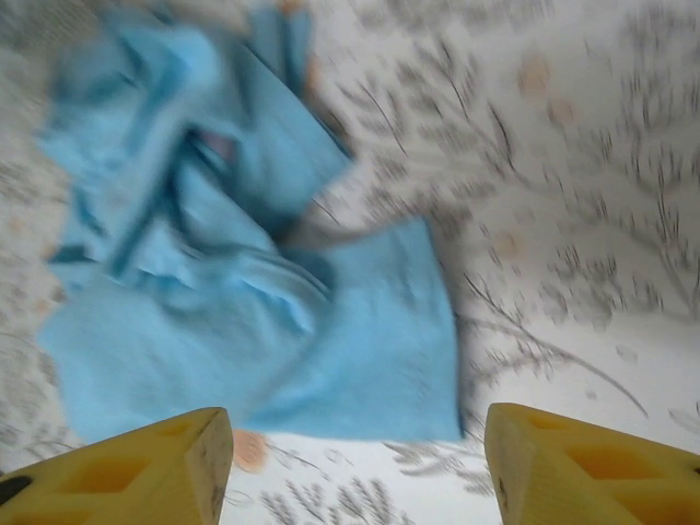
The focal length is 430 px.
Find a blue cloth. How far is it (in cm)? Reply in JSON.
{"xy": [190, 312], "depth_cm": 18.9}
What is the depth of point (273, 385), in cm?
19.1
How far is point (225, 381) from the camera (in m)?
0.184
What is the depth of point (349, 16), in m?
0.208
